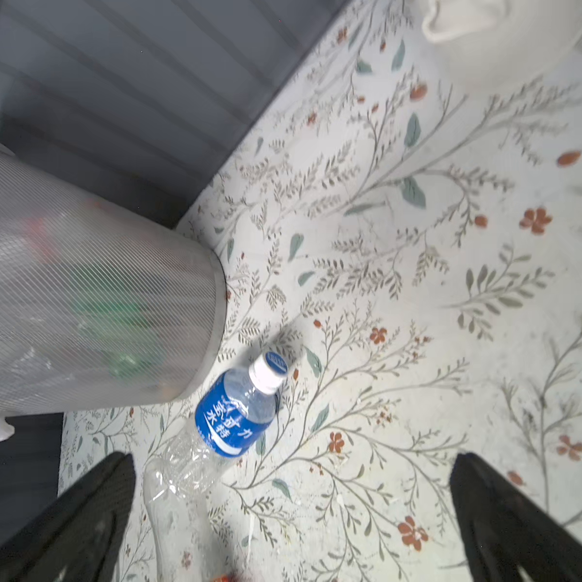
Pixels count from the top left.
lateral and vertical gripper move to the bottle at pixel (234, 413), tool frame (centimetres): 4.8 to the left, then 13.0 down
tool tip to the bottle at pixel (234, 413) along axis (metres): 0.142
